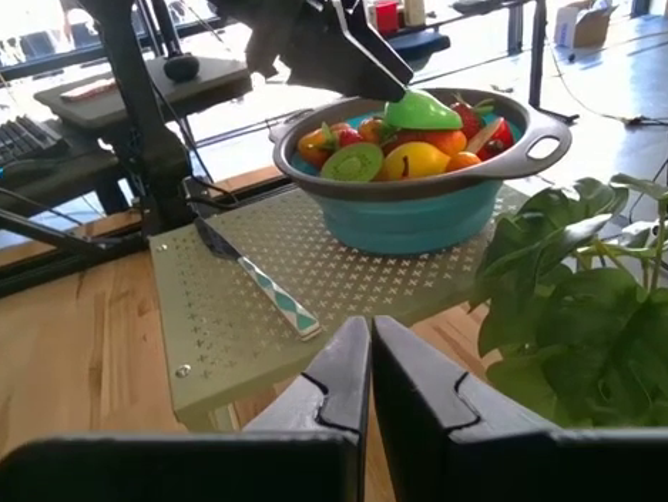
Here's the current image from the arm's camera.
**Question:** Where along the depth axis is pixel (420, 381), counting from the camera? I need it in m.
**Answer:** 0.071 m.

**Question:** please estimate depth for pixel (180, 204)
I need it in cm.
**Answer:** 75.4 cm.

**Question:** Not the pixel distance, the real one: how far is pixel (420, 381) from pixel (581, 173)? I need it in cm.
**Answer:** 267.7 cm.

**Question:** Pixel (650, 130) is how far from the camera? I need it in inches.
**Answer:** 105.3 in.

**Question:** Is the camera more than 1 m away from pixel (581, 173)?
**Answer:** Yes.

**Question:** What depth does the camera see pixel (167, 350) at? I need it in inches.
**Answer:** 12.2 in.

